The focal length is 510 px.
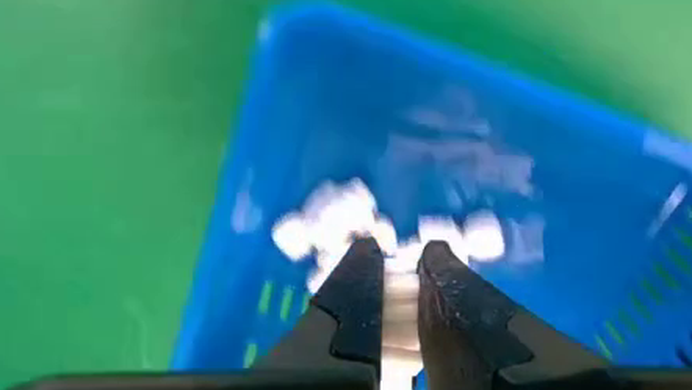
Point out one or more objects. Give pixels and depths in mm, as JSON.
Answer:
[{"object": "small white trinket", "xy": [400, 326], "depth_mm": 98}, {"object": "blue basket", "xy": [525, 218], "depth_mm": 167}]

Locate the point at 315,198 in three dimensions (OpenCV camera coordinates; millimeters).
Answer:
(-9, 1, 162)

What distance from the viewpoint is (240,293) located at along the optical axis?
0.161 meters

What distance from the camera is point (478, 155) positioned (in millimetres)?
156

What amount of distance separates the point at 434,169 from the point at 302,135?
0.138 feet

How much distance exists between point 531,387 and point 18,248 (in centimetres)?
18.8

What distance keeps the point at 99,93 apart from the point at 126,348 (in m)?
0.106

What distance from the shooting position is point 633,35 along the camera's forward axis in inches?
5.52

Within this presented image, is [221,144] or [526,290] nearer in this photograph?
[221,144]

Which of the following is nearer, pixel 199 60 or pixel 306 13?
pixel 306 13

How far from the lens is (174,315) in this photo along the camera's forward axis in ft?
0.644

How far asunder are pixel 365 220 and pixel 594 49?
84 mm

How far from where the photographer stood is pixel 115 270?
187 millimetres

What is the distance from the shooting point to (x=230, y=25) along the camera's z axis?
14.3 centimetres

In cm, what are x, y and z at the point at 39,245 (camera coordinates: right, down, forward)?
(-10.7, 1.7, 18.2)

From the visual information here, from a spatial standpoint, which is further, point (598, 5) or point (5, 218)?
point (5, 218)

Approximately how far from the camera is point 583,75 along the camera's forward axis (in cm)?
14.7

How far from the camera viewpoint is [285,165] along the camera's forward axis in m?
0.154
